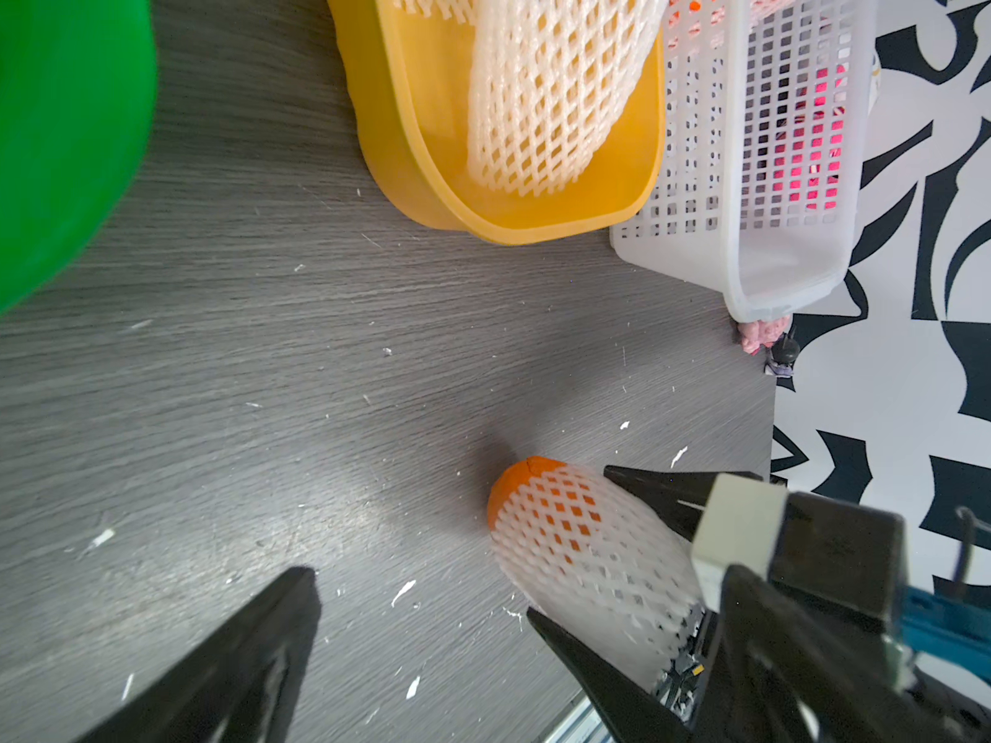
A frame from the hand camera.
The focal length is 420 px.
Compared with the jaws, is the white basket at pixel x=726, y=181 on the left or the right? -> Right.
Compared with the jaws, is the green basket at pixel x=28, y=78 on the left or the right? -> Left.
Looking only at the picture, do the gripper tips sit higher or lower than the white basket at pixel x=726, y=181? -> Lower.
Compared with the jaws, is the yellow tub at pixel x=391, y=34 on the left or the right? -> Left.
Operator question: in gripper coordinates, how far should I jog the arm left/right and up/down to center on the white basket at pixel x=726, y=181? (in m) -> Right by 0.11 m, then up by 0.07 m.
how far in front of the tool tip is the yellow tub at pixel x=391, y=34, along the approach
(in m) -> About 0.09 m.
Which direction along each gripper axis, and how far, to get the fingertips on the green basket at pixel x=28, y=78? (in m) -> Left by 0.07 m, then up by 0.09 m, then forward by 0.01 m.
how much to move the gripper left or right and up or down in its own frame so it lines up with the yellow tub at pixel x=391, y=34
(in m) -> Left by 0.04 m, then up by 0.11 m.
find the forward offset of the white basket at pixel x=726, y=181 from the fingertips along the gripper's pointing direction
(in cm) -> About 16 cm.
